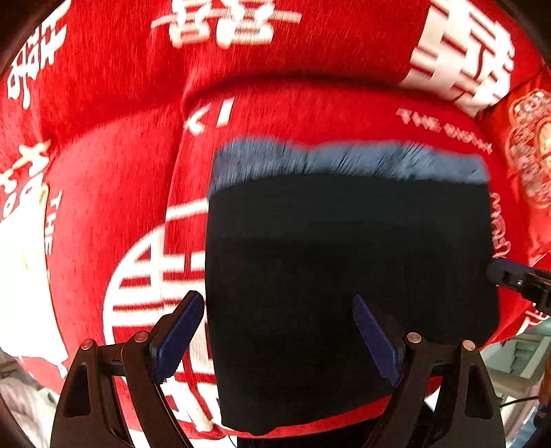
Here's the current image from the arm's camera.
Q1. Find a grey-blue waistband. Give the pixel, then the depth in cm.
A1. (344, 160), 12.7 cm

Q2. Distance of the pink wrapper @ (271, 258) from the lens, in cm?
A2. I'd need a view that shows the pink wrapper, and this one doesn't.

